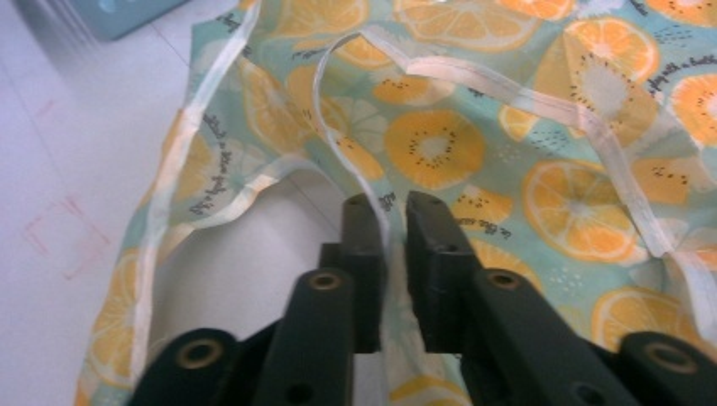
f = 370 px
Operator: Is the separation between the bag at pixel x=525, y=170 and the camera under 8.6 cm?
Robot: Nope.
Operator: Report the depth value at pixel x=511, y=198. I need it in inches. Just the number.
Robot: 6.2
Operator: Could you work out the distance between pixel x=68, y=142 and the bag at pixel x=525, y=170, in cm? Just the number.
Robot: 24.1
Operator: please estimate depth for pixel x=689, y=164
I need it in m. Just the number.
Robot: 0.135
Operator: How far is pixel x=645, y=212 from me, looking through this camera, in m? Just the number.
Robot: 0.146
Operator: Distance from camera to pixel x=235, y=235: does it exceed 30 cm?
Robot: Nope.
